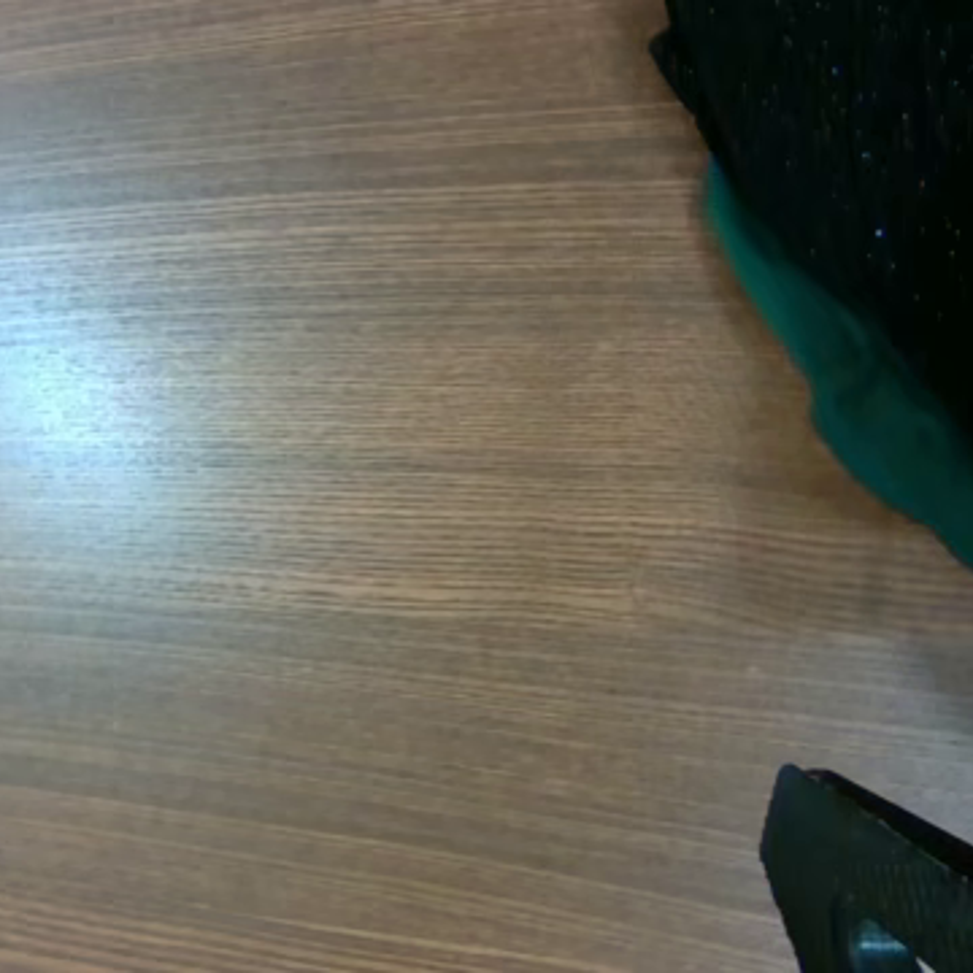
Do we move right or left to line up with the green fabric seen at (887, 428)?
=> Right
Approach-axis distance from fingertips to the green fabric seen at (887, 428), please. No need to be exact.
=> 18 cm
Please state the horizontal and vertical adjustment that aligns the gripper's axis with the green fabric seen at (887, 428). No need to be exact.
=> Right 16 cm; down 2 cm
